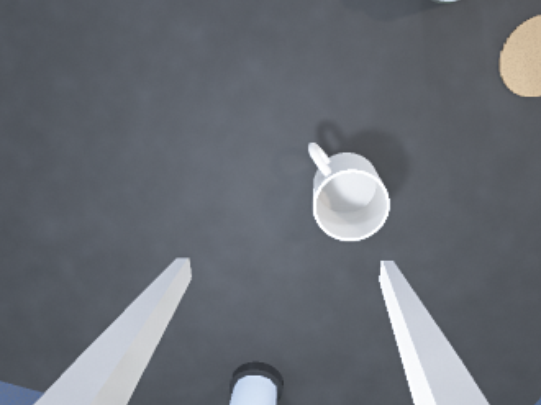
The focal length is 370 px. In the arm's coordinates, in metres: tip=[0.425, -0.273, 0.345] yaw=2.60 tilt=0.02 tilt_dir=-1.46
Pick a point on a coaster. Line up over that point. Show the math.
Coaster: pixel (538, 54)
Going straight down, the gripper lands at: (306, 132)
Gap right in the image ~ 0.272 m
Gap up in the image ~ 0.096 m
Image right, in the arm's axes = (cos(yaw), sin(yaw)) = (cos(2.60), sin(2.60)) = (-0.857, 0.516)
Image up, in the arm's axes = (-sin(yaw), cos(yaw)) = (-0.516, -0.857)
Move = gap right * image right + gap up * image up = 0.272 * (-0.857, 0.516) + 0.096 * (-0.516, -0.857) = (-0.283, 0.058) m
Target = tip + move = (0.425, -0.273) + (-0.283, 0.058) = (0.142, -0.215) m
Distance to move = sqrt((-0.283)**2 + 0.058**2) = 0.289 m
Lined up already (within 0.02 m)? 0.289 >= 0.02, so no
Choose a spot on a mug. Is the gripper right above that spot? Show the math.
Mug: pixel (348, 195)
Going straight down, the gripper lands at: (306, 132)
Gap right in the image ~ 0.058 m
Gap up in the image ~ -0.084 m
Image right, in the arm's axes = (cos(yaw), sin(yaw)) = (cos(2.60), sin(2.60)) = (-0.857, 0.516)
Image up, in the arm's axes = (-sin(yaw), cos(yaw)) = (-0.516, -0.857)
Move = gap right * image right + gap up * image up = 0.058 * (-0.857, 0.516) + (-0.084) * (-0.516, -0.857) = (-0.006, 0.102) m
Target = tip + move = (0.425, -0.273) + (-0.006, 0.102) = (0.419, -0.171) m
Distance to move = sqrt((-0.006)**2 + 0.102**2) = 0.102 m
Lined up (within 0.02 m)? 0.102 >= 0.02, so no
